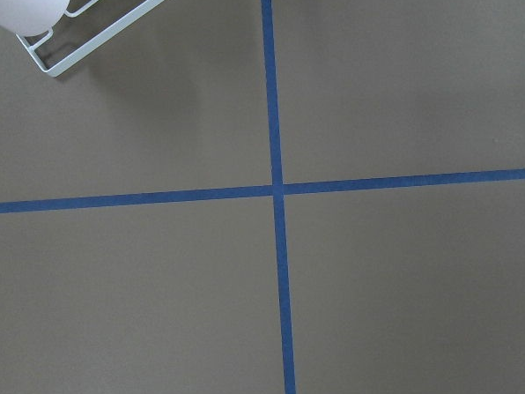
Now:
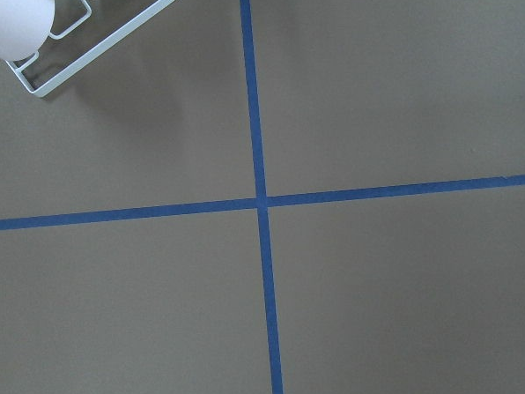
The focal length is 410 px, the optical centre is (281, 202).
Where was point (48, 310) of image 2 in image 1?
[57, 295]
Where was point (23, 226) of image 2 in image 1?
[32, 208]
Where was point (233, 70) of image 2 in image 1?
[252, 53]
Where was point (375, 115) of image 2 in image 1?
[396, 103]
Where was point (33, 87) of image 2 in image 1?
[47, 66]
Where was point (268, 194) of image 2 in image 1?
[284, 181]
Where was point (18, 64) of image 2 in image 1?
[30, 41]
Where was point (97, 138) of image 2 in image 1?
[110, 120]
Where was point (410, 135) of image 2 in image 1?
[431, 124]
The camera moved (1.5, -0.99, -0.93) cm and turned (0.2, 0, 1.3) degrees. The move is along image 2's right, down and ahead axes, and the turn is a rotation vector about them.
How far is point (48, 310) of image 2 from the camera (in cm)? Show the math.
In image 1: (57, 295)
Lens distortion: small
Corrected for the turn = (57, 295) rotated by (-0.2, 0, -1.3) degrees = (59, 302)
Shift in x = 59 - 48 = 11 px
Pixels from centre = 59 - 281 = -222 px
Depth = (focal length * move right - pixels from centre * move ahead) / shift = (410 * 1.5 - (-222) * (-0.93)) / 11 = (615 - 206.46) / 11 = 408.54 / 11 = 37.1 cm
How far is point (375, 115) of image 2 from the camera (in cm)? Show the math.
In image 1: (396, 103)
Lens distortion: small
Corrected for the turn = (396, 103) rotated by (-0.2, 0, -1.3) degrees = (394, 102)
Shift in x = 394 - 375 = 19 px
Pixels from centre = 394 - 281 = 113 px
Depth = (focal length * move right - pixels from centre * move ahead) / shift = (410 * 1.5 - 113 * (-0.93)) / 19 = (615 - (-105.09)) / 19 = 720.09 / 19 = 37.9 cm
